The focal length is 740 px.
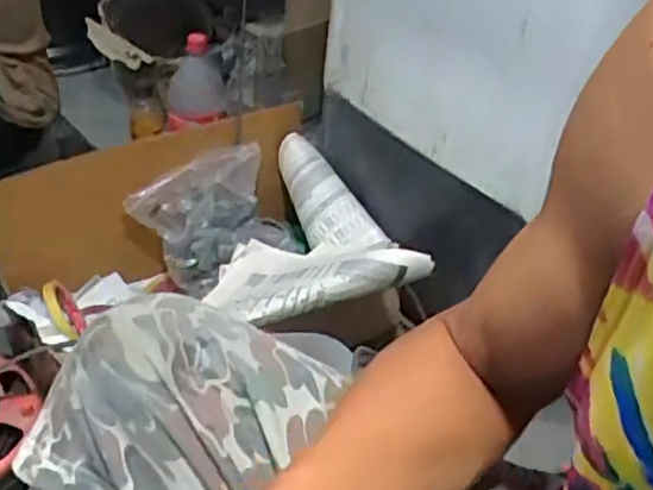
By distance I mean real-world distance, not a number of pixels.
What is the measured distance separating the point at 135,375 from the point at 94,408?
3.6cm

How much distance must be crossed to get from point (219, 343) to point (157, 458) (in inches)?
3.01

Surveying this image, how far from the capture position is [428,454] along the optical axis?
0.379 metres

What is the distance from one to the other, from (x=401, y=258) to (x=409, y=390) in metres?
0.448

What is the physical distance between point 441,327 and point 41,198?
61.9 centimetres

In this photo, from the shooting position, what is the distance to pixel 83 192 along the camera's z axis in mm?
912

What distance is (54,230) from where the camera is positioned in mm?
944

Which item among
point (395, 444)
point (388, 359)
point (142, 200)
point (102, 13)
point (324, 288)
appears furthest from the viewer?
point (102, 13)

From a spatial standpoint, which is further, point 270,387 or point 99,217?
point 99,217

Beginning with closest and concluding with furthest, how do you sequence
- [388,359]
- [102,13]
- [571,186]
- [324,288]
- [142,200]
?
[571,186]
[388,359]
[324,288]
[142,200]
[102,13]

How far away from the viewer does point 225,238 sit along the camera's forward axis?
1.000 meters

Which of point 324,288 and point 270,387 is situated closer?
point 270,387

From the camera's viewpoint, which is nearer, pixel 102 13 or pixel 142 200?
pixel 142 200

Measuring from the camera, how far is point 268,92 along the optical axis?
1.089 meters

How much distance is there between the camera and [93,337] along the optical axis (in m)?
0.447

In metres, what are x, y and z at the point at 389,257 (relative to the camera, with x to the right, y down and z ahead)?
(0.072, 0.014, 0.846)

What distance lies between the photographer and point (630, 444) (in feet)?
1.001

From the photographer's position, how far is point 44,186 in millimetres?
869

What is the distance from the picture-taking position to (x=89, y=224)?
963 millimetres

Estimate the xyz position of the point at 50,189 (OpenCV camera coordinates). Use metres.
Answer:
(-0.331, -0.066, 0.881)

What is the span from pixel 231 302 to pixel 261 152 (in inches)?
9.19

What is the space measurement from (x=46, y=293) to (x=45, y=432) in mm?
424

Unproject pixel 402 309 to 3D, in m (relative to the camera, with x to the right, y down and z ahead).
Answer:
(0.108, 0.092, 1.055)
